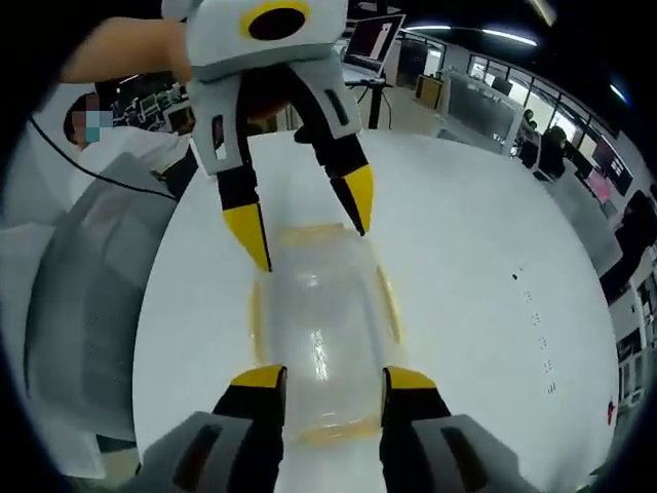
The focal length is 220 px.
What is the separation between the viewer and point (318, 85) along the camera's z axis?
9.7cm

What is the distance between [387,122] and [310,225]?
2414mm

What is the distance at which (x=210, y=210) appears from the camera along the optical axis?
32.6cm

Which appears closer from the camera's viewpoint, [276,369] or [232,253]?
[276,369]

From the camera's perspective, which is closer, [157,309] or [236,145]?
[236,145]

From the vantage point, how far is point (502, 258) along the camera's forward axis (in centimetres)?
27.5

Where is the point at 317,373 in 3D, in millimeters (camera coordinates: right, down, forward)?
(-12, 110, 195)

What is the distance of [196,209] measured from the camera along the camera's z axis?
329mm

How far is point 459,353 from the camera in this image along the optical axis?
0.200 m

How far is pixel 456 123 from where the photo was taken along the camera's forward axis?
83.9cm

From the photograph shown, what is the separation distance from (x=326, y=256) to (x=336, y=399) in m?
0.168

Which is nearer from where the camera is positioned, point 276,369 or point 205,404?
point 276,369

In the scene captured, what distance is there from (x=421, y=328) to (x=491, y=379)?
0.121 metres

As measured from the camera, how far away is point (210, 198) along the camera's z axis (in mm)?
344

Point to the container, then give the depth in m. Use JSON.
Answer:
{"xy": [316, 329], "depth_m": 0.222}

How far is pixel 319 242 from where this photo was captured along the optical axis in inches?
11.22

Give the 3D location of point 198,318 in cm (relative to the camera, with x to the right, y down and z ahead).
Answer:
(-15.8, 6.8, 22.2)

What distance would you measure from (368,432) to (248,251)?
0.195 metres
